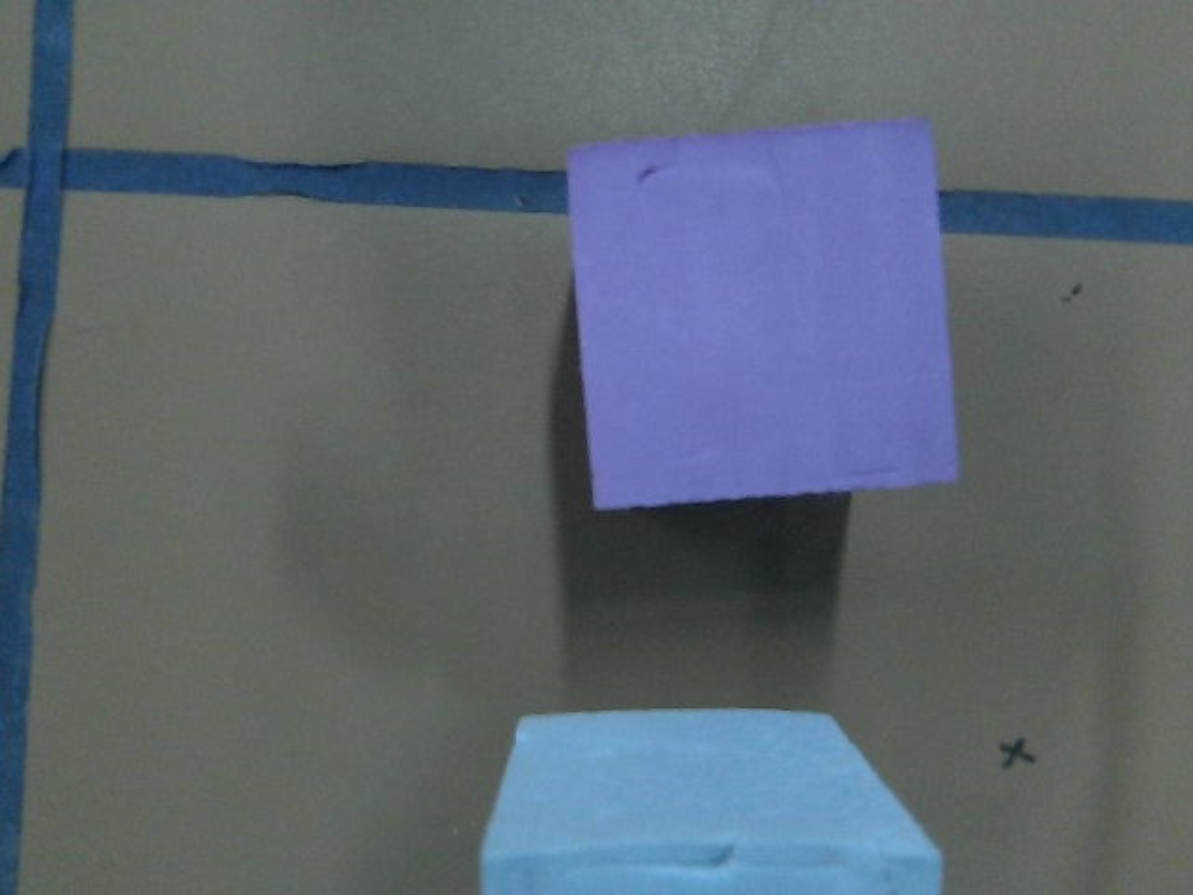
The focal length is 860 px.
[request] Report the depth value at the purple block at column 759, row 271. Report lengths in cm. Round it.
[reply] 14 centimeters
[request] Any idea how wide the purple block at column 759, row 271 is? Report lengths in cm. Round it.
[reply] 6 centimeters
